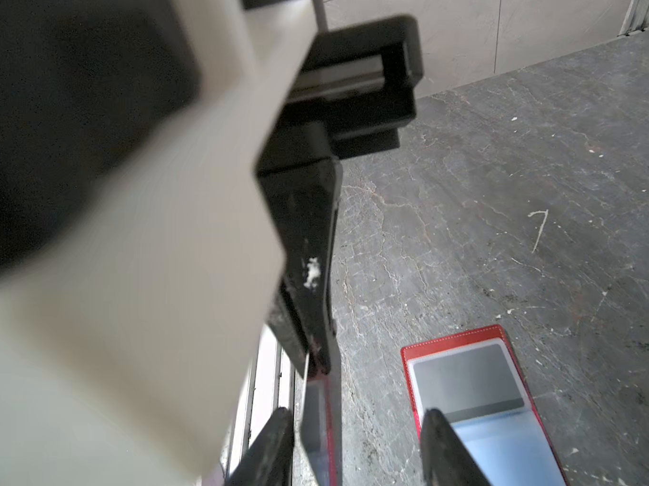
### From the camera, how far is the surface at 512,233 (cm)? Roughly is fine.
37

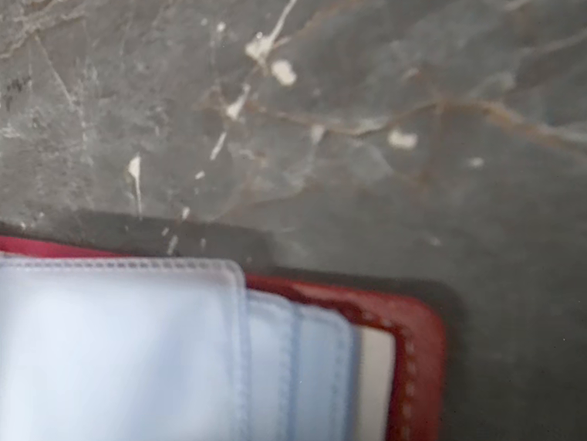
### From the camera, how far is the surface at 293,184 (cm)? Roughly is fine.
9

